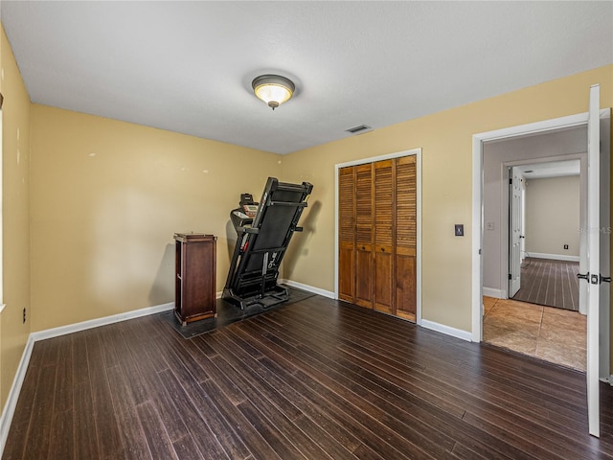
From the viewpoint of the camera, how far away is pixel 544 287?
5004mm

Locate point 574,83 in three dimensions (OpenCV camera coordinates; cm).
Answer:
(237, -129, 227)

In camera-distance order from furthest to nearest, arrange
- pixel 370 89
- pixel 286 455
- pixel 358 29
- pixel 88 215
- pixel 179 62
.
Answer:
pixel 88 215 → pixel 370 89 → pixel 179 62 → pixel 358 29 → pixel 286 455

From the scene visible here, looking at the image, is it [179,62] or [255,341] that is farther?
[255,341]

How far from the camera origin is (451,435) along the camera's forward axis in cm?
161

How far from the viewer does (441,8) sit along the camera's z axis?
157 centimetres

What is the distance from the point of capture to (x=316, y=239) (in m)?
4.70

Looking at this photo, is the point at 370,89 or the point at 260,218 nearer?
the point at 370,89

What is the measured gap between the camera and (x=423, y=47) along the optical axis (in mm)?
1936

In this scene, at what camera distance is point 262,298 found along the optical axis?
13.7 ft

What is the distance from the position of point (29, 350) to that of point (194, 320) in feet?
5.04

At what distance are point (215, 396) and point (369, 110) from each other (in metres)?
3.27

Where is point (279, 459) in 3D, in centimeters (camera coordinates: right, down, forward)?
(-16, 130, 146)

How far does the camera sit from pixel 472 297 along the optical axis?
2.87 m

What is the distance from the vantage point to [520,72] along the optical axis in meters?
2.25

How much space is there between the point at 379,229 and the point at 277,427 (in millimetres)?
2735

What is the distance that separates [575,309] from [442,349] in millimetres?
2785

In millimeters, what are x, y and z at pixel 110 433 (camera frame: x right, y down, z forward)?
(-1243, 1292, 1626)

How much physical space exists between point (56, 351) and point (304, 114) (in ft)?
12.2

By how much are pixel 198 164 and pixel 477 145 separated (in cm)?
386

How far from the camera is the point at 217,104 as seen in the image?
2930mm

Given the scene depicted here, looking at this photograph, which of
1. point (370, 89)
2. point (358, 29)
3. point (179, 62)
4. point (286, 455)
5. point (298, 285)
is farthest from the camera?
point (298, 285)
